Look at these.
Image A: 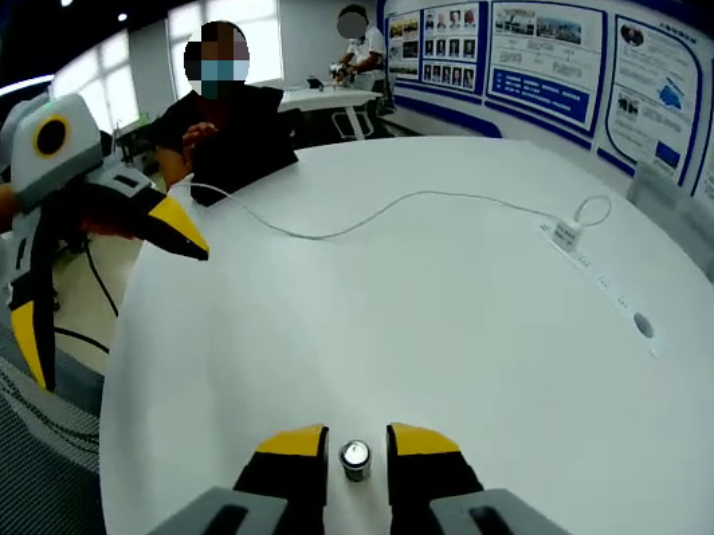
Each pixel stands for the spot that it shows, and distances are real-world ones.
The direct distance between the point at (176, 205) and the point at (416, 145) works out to 63 cm.
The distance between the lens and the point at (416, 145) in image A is 65 cm.
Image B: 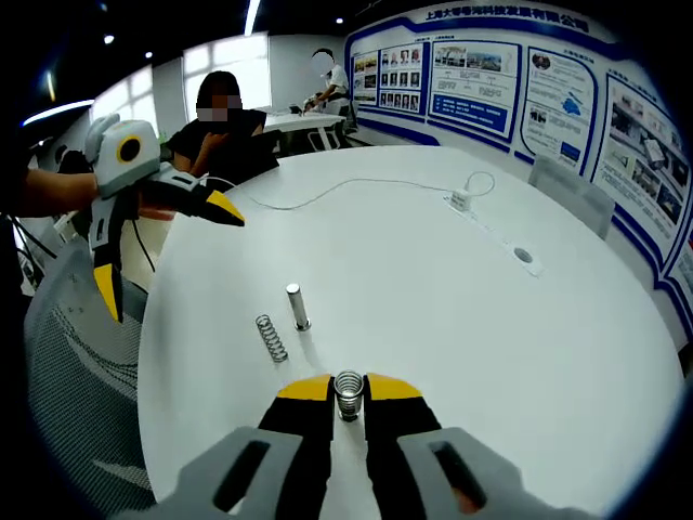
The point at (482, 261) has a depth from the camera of 30 cm.
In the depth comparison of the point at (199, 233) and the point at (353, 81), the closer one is the point at (199, 233).
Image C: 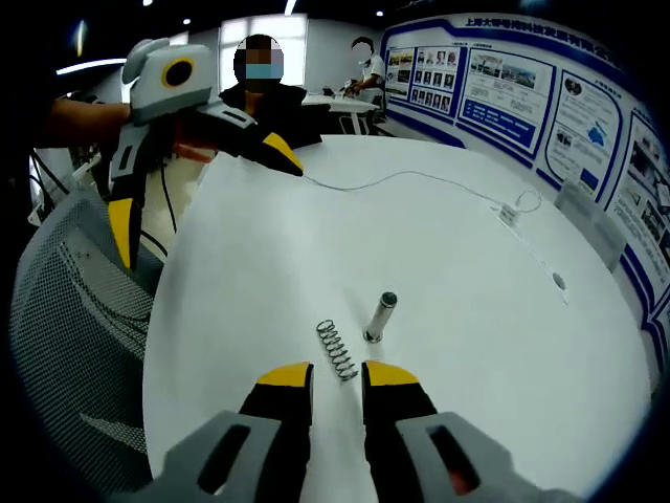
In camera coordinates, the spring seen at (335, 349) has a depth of 16 cm.
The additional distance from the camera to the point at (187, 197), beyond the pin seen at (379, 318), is 168 cm.
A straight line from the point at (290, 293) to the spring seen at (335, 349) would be 7 cm long.
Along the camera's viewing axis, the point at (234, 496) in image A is 5 cm out.
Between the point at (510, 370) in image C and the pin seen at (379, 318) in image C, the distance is 16 cm.
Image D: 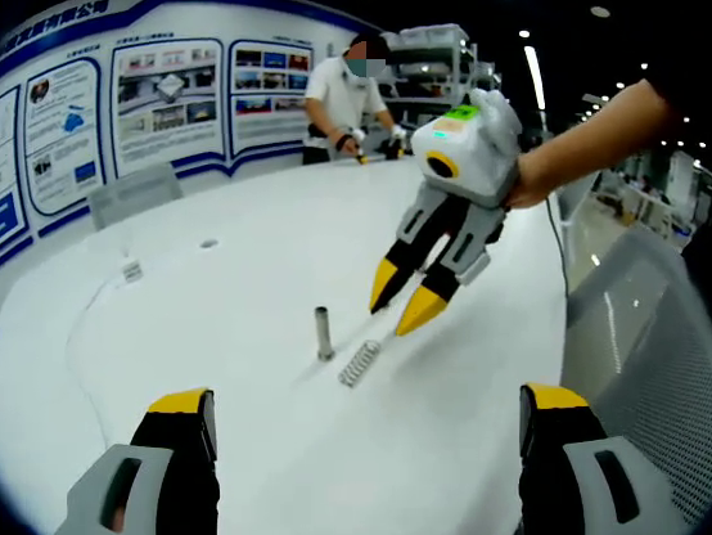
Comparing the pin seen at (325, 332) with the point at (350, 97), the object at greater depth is the point at (350, 97).
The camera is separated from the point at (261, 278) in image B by 27 cm.
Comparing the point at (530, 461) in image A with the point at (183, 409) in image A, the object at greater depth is the point at (183, 409) in image A.
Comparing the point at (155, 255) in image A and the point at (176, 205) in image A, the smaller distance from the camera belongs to the point at (176, 205) in image A.
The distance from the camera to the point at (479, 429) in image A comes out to 16 cm.
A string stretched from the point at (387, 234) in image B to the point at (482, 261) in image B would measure 15 cm.
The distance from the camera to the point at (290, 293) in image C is 21 cm.
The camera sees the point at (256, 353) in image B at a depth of 20 cm.
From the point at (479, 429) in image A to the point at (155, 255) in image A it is 44 cm.
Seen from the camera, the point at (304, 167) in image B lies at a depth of 60 cm.
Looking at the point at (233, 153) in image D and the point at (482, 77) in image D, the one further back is the point at (482, 77) in image D.
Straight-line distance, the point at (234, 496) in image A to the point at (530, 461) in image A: 19 cm.
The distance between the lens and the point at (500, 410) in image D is 19 cm.
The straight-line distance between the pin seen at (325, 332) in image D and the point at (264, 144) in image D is 247 cm.
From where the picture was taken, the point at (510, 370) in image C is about 15 cm away.
